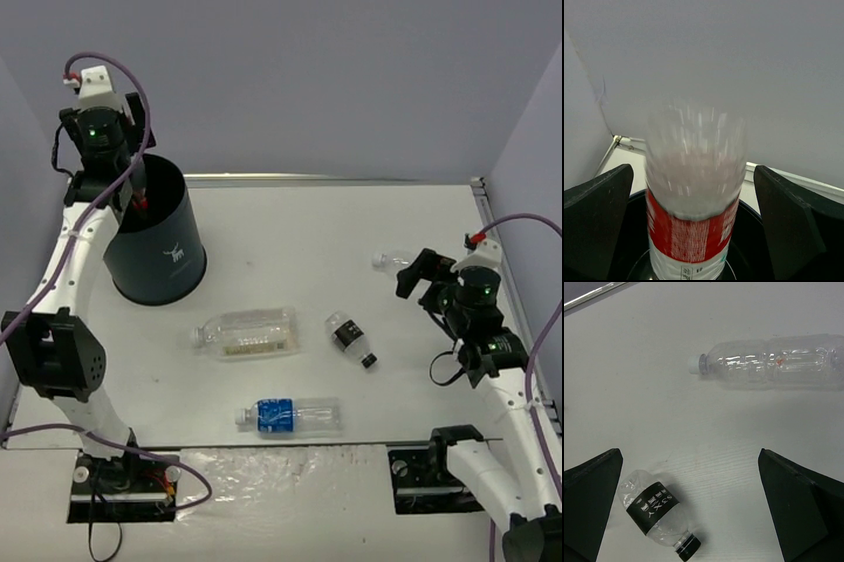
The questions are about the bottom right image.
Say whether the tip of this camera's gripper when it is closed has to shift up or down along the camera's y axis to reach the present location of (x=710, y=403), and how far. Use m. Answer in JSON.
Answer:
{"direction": "up", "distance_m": 0.050}

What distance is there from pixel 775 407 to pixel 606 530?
0.333 metres

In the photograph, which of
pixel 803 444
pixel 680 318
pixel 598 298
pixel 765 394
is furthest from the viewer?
pixel 598 298

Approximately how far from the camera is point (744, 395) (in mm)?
359

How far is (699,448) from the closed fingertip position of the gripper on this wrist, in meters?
0.210

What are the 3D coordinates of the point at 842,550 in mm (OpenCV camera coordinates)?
(41, 38, 70)

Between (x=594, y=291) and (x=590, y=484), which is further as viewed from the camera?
(x=594, y=291)

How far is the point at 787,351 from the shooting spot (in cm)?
35.2

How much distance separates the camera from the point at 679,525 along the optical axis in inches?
12.01

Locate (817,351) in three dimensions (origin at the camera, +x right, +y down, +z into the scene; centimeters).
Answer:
(16.2, -10.2, 33.8)

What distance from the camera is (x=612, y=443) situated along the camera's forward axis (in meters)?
0.409

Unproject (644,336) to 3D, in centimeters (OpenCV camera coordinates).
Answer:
(-12.0, -17.2, 45.4)

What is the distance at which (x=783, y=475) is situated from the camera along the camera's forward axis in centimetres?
11.0

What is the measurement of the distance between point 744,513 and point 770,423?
5.12 inches

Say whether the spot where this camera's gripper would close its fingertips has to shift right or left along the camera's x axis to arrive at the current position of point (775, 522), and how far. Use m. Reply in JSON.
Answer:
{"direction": "right", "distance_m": 0.047}

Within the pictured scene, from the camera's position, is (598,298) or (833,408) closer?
(833,408)

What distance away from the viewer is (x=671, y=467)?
1.194ft

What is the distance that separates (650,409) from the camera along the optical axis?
404 millimetres

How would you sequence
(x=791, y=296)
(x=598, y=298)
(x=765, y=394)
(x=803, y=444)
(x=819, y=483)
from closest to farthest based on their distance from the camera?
(x=819, y=483)
(x=803, y=444)
(x=765, y=394)
(x=791, y=296)
(x=598, y=298)

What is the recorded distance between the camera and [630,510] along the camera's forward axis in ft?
0.984

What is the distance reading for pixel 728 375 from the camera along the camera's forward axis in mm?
375

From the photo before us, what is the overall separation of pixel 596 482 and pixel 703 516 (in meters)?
0.251

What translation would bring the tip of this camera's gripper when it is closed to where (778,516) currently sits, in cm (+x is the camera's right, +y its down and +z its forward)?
(4.8, 2.8, -3.0)

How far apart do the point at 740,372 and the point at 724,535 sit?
241 mm

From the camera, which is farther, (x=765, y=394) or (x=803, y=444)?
(x=765, y=394)

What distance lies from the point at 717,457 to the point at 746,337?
8.00 inches

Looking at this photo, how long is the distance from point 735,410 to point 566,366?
1.335 ft
